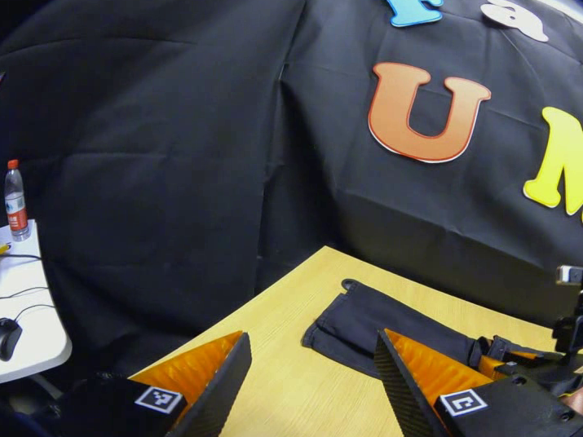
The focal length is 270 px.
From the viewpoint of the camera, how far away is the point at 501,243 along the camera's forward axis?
481mm

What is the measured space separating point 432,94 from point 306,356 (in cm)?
70.7

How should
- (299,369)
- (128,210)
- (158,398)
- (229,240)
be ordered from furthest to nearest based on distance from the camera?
1. (229,240)
2. (128,210)
3. (299,369)
4. (158,398)

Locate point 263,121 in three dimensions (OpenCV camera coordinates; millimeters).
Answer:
(-84, -313, 692)

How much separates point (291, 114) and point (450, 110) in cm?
43.1

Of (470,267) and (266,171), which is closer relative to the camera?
(470,267)

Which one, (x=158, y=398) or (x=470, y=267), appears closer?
(x=158, y=398)

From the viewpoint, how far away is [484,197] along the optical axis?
495 millimetres

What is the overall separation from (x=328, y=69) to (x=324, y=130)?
21.2cm

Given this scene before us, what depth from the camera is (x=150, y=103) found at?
49.8 centimetres

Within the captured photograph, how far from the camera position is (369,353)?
1.147ft

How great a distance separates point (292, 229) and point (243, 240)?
0.159 meters

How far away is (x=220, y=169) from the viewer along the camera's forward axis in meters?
0.680

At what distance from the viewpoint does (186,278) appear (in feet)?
2.429

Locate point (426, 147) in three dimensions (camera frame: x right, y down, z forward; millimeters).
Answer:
(324, -204, 554)

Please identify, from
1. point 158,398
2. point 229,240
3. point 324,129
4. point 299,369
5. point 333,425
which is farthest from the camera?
point 229,240

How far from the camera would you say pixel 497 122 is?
1.455 ft

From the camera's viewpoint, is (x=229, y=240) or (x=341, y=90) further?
(x=229, y=240)

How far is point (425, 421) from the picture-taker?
54 mm

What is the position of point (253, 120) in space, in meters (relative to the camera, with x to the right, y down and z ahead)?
(-0.109, -0.310, 0.676)

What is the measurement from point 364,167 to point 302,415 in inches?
24.48

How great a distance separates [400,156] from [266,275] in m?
0.612

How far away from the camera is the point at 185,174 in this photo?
628mm
